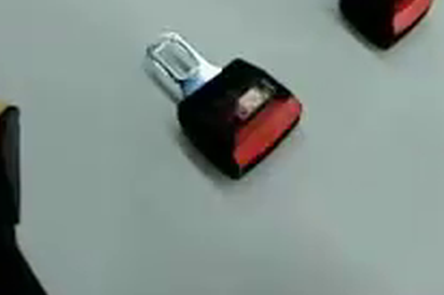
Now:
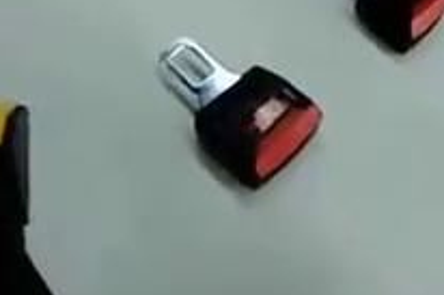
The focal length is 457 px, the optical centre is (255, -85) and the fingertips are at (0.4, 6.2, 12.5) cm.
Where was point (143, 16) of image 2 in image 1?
[132, 14]
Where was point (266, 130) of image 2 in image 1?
[246, 119]
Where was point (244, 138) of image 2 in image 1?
[225, 128]
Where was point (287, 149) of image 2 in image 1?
[268, 140]
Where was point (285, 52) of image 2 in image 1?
[267, 46]
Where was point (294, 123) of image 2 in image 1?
[273, 114]
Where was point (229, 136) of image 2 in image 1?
[212, 126]
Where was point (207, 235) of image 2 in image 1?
[190, 224]
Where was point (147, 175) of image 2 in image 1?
[132, 165]
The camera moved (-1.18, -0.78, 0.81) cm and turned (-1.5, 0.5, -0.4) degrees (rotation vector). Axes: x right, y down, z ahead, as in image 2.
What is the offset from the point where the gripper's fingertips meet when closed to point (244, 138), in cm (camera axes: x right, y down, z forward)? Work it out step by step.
Match in image 1: (225, 128)
Lens distortion: too large to triangulate
Depth by eye ≈ 18.8 cm
Right of the camera ≈ -0.5 cm
Down from the camera ≈ 10.0 cm
From the fingertips = (right, down, depth) − fingertips = (-0.5, 10.0, 18.8) − (0.4, 6.2, 12.5) = (-0.9, 3.8, 6.3) cm
If I closed now, would that point be between the fingertips? no
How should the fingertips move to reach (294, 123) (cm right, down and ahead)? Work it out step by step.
Match in image 1: (273, 114)
Lens distortion: significant, but it mostly cancels in the depth
With the camera's turn undone = (273, 114) rotated by (1.5, -0.5, 0.4) degrees = (267, 100)
Shift in x = 267 − 294 = -27 px
Pixels from centre = 267 − 255 = 12 px
Depth = (focal length × move right − pixels from centre × move ahead) ÷ shift = (457 × (-1.18) − 12 × 0.81) ÷ (-27) = (-539.26 − 9.72) ÷ (-27) = -548.98 ÷ (-27) = 20.3 cm
Right of the camera ≈ 1.9 cm
Down from the camera ≈ 10.0 cm
From the fingertips = (right, down, depth) − fingertips = (1.9, 10.0, 20.3) − (0.4, 6.2, 12.5) = (1.5, 3.8, 7.8) cm
If I closed now, would that point be between the fingertips? no
